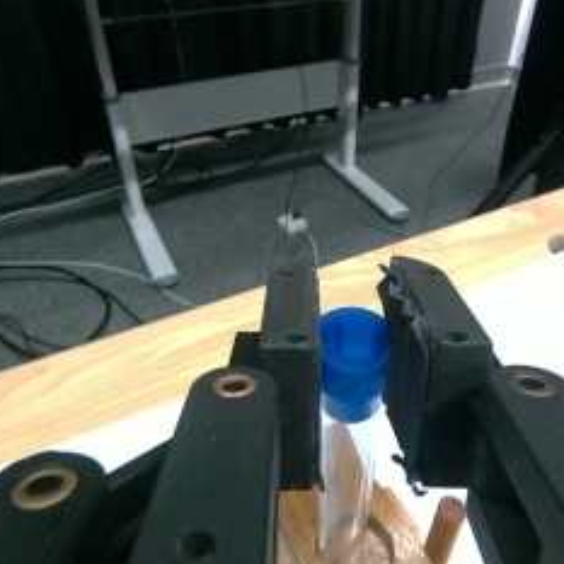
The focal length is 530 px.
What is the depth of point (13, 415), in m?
0.323
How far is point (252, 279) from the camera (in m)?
1.424
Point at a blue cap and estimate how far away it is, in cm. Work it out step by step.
Pixel: (354, 330)
Edges: (353, 308), (353, 422)
Apparent size = 422 - 308 = 114 px
Real size: about 2.0 cm
Depth = focal length * real size / apparent size = 530 * 2.0 / 114 = 9.3 cm
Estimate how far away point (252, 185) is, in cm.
186.1
